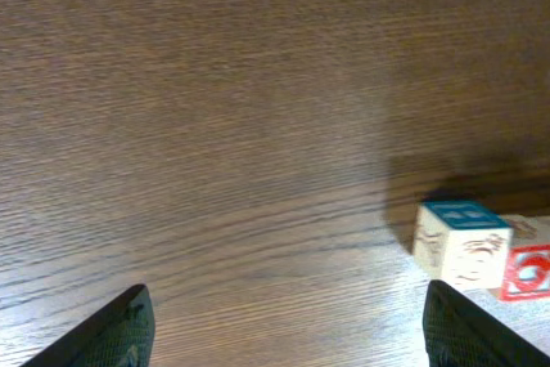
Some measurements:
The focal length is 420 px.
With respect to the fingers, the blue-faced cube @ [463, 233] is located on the right.
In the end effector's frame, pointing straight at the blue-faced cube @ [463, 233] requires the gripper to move down.
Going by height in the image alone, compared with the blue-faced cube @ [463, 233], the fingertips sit lower.
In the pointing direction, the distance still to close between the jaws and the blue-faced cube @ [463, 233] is 7.7 cm.
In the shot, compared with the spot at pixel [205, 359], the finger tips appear higher.
